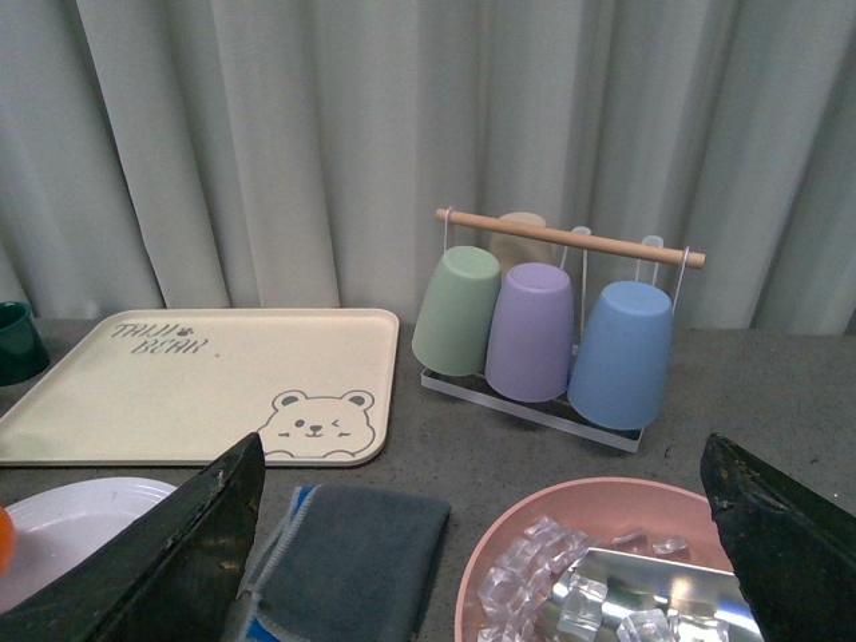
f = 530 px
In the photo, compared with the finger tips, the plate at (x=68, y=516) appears lower.
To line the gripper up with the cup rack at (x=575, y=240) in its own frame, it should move 12.5 centimetres to the right and 10.5 centimetres down.
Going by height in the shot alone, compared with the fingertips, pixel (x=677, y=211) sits higher.
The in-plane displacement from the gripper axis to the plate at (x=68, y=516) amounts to 28.3 centimetres to the left and 25.7 centimetres down.
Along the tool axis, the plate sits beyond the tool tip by 19.9 centimetres.
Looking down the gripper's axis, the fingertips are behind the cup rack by 38.6 centimetres.
